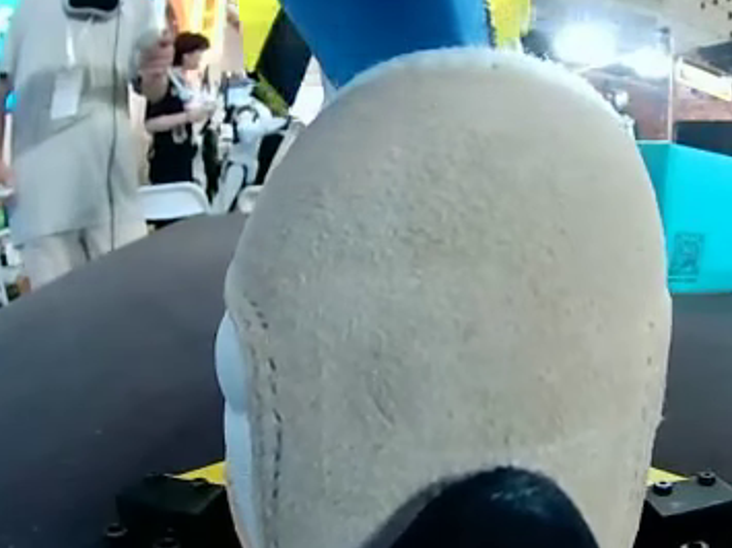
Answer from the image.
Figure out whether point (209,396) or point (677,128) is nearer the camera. Point (209,396)
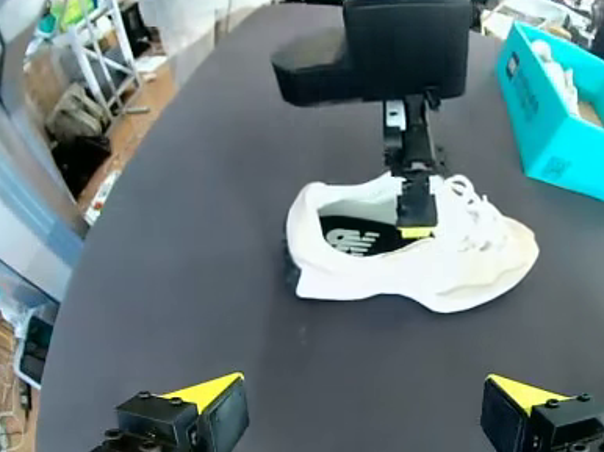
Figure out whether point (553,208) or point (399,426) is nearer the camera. Point (399,426)
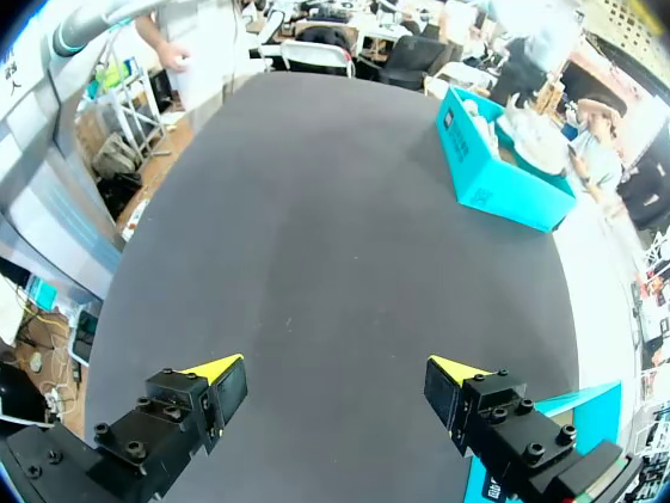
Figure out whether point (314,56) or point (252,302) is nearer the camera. Point (252,302)
